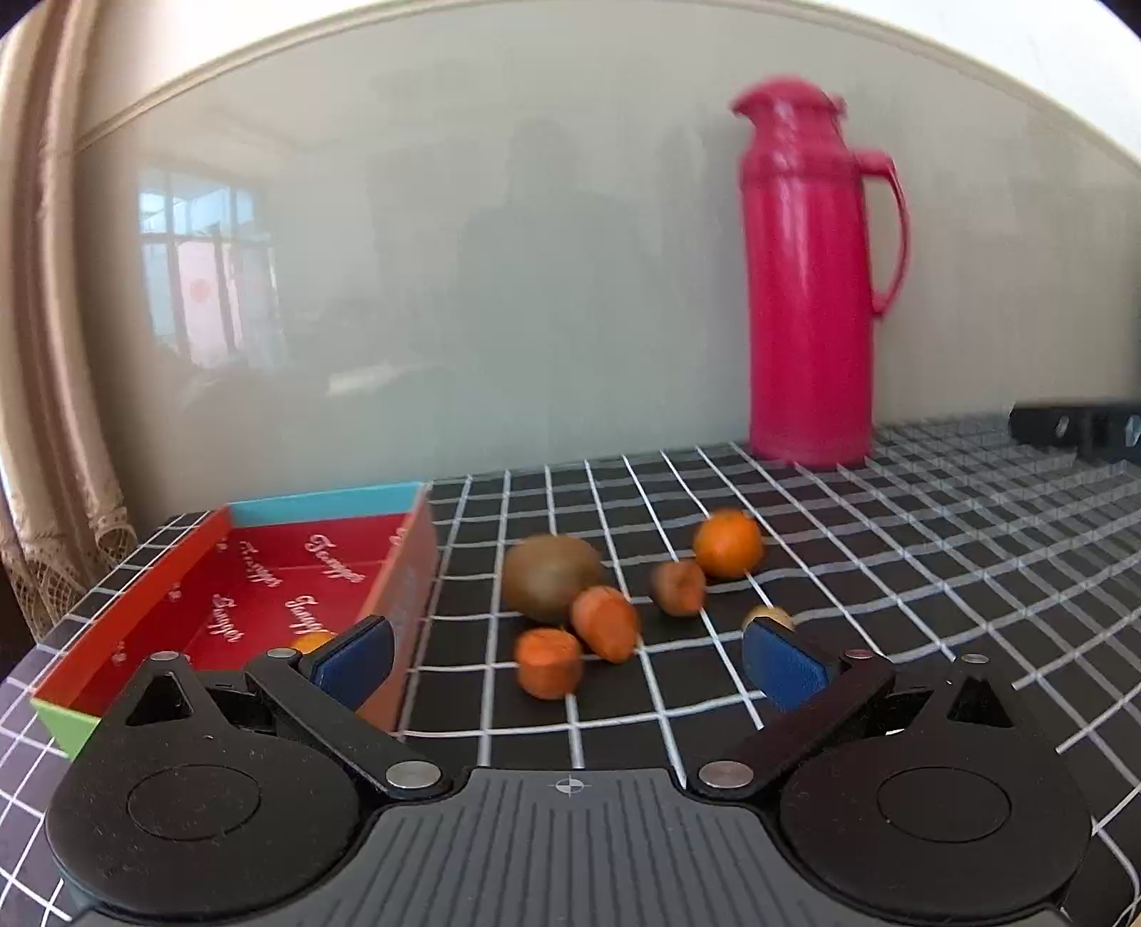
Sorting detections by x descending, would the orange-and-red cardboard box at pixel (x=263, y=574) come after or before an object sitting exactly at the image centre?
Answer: after
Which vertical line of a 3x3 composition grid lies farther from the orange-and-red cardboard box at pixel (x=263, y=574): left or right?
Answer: right
